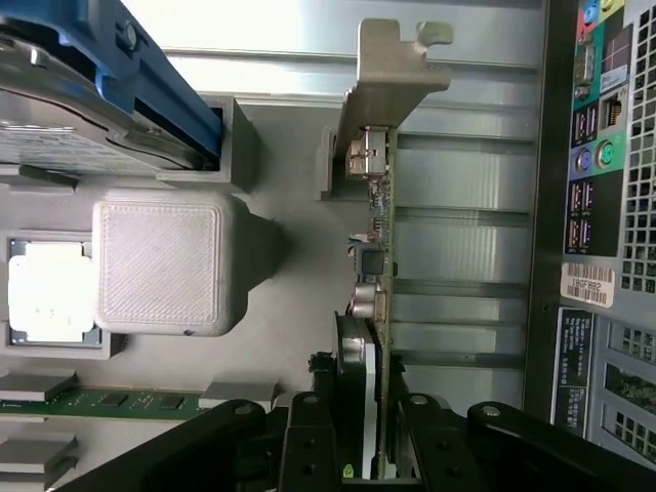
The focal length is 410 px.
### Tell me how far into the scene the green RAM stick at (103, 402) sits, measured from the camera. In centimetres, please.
20.3 centimetres

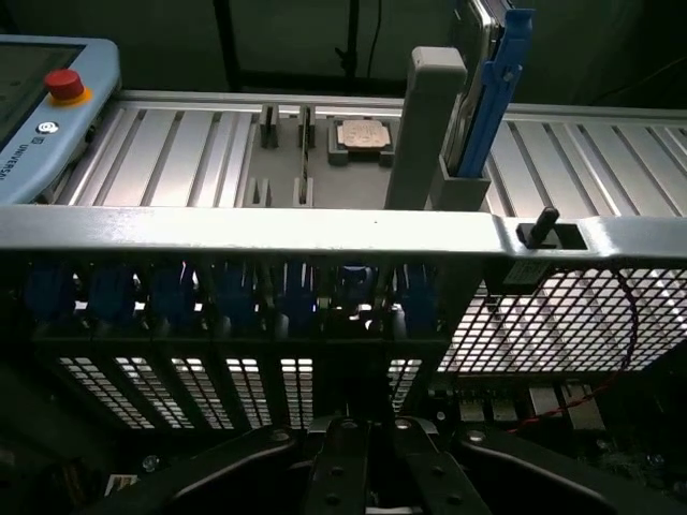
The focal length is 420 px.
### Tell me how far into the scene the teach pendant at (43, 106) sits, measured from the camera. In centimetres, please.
38.2 centimetres

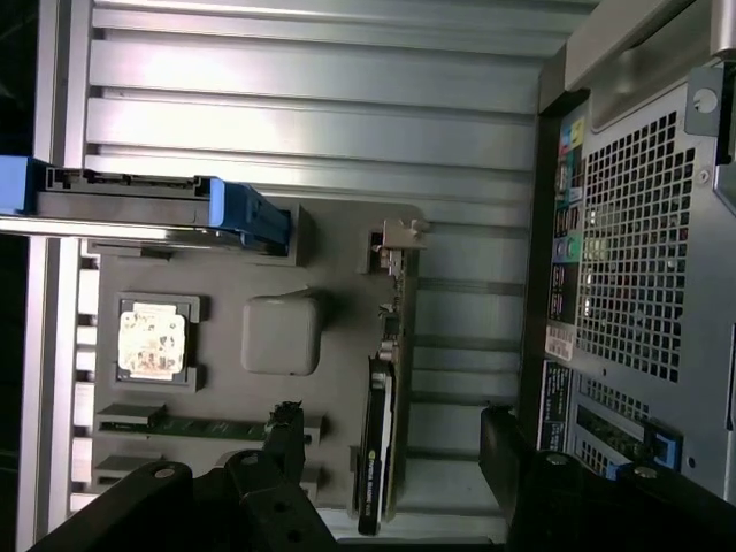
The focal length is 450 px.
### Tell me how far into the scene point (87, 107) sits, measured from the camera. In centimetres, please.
31.3 centimetres

